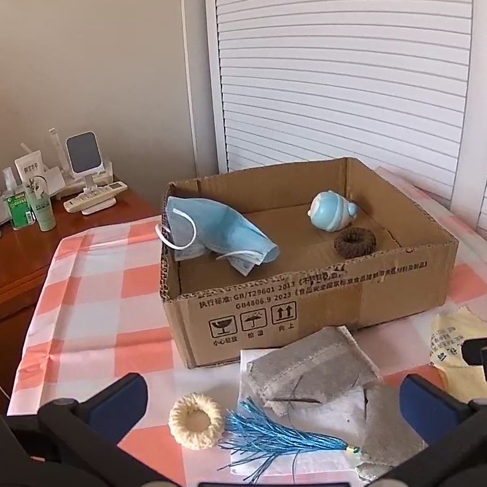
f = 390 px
Looking at the gripper camera image, is the pale blue round toy wider than 70 mm? (yes/no)
No.
With respect to the blue tassel, where is the blue surgical mask in depth from the camera: closer or farther?
Farther.
When the cardboard box at (x=221, y=312) is the comparison point, does the pale blue round toy sit closer to the camera or farther from it?
Farther.
Pick the blue tassel as your reference: is the pale blue round toy to the left or to the right in the frame?
Right.
For reaching the cardboard box at (x=221, y=312), does the pale blue round toy go up or down in the picture?
Down.
